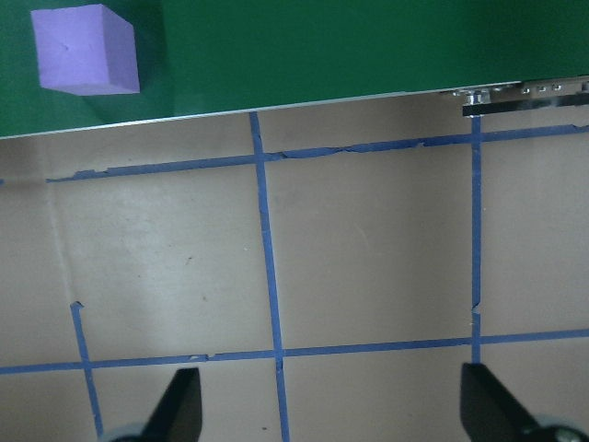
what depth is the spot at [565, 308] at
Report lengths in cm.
roughly 50.0 cm
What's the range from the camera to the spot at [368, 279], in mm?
roughly 502 mm
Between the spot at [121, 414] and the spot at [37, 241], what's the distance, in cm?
roughly 24.5 cm
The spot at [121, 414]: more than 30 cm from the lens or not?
yes
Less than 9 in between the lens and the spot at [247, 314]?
no
